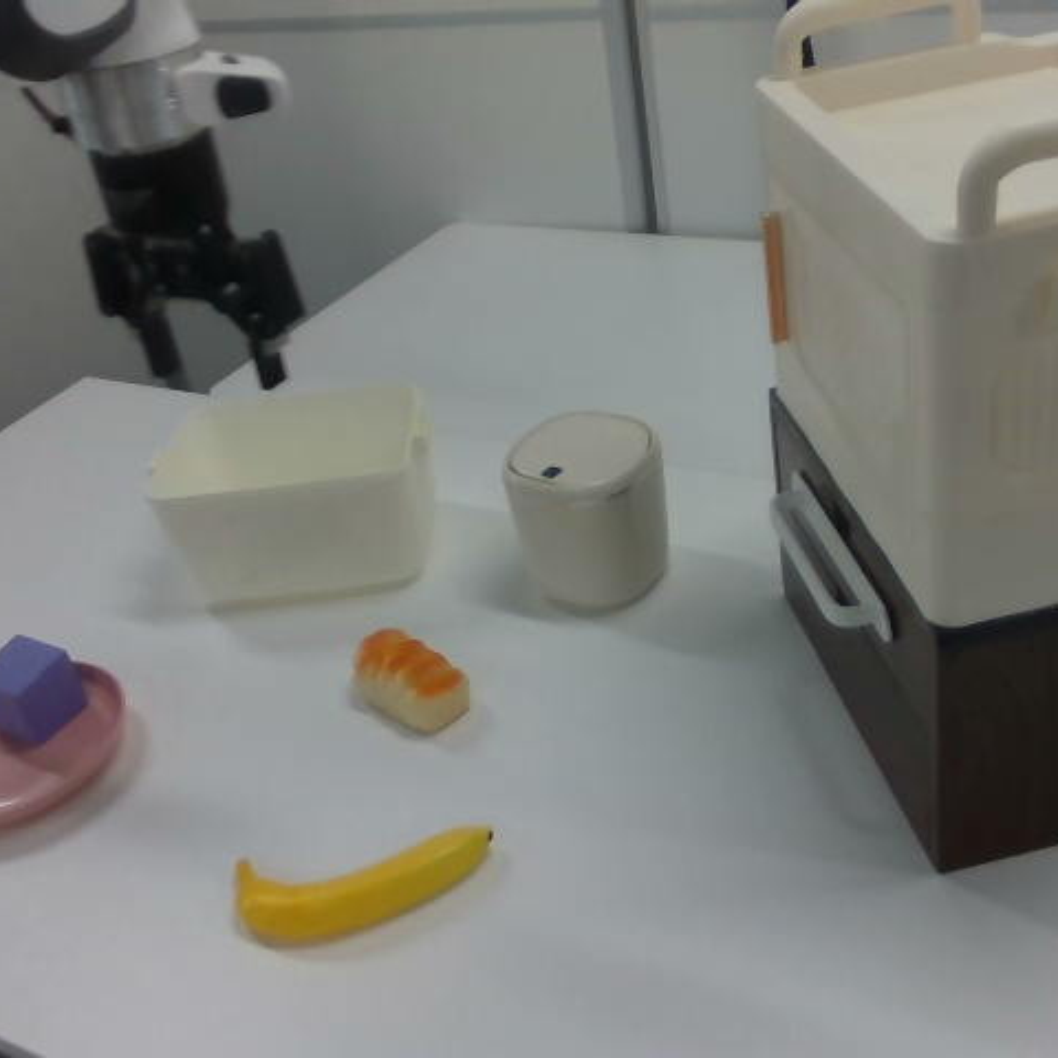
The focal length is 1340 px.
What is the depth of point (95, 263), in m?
0.893
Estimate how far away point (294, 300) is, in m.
0.867
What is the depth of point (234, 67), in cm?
80.8
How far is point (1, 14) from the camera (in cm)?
67.2
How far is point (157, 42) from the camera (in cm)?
77.6
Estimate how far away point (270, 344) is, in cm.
87.6
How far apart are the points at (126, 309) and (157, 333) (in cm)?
2.5
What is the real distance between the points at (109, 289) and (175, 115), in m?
0.157
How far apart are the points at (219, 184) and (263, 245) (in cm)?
4.8
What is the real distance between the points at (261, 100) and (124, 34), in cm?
8.7
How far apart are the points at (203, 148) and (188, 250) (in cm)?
6.6
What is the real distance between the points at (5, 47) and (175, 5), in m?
0.132
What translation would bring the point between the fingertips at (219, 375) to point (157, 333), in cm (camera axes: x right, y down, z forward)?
-4.3, -2.9, 0.1
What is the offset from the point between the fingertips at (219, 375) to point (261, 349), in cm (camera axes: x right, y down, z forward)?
3.9, -1.3, -4.0
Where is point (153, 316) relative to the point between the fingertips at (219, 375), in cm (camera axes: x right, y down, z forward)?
-4.4, -4.0, -0.3
